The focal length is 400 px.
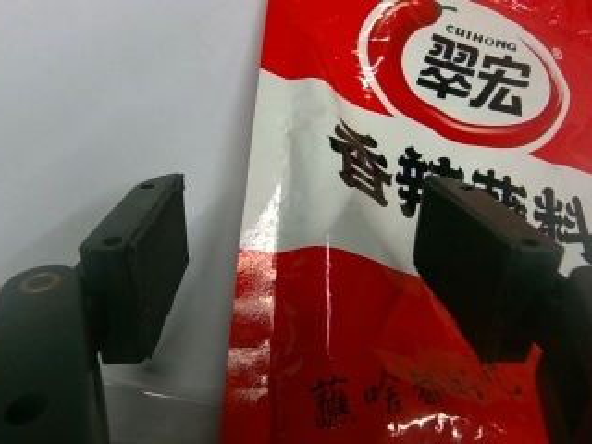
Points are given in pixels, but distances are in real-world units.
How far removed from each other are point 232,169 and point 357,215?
0.134 ft

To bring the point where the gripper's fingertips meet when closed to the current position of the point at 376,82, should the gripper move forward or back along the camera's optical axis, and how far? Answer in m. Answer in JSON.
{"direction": "forward", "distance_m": 0.034}

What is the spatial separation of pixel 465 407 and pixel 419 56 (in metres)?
0.118

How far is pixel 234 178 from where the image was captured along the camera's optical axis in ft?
0.400

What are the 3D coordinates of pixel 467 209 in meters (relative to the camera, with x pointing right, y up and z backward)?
(0.035, 0.003, -0.085)

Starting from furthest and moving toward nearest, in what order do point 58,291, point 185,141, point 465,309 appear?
point 185,141 > point 465,309 > point 58,291

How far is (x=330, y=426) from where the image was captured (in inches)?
3.29

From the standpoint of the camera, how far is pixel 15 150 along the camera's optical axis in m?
0.105

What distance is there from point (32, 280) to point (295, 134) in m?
0.079

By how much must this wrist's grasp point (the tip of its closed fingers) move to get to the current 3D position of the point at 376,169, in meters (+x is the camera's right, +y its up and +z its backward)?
(0.026, 0.012, -0.020)

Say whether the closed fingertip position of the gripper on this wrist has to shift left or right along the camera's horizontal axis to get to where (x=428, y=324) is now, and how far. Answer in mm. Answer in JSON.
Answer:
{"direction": "right", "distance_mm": 34}

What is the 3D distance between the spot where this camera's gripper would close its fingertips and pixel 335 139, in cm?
2.6

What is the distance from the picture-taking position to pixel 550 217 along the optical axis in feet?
0.490

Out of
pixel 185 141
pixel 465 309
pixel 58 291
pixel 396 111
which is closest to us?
pixel 58 291

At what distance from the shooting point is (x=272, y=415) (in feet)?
0.278

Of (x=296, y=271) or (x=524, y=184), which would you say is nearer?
(x=296, y=271)

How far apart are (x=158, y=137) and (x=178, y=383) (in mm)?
70

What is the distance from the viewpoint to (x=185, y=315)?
10.9 centimetres

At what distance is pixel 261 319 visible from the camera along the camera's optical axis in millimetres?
95

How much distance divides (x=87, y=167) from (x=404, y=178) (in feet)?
0.315

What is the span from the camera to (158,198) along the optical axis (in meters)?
0.084

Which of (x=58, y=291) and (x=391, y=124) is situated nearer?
(x=58, y=291)

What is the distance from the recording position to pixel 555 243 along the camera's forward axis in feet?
0.240

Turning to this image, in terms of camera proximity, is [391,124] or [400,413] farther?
[391,124]

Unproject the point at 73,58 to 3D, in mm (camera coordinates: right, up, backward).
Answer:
(-66, 48, -115)

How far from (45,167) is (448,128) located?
13.0 cm

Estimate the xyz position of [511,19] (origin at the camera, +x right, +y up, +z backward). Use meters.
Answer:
(0.086, 0.082, -0.164)
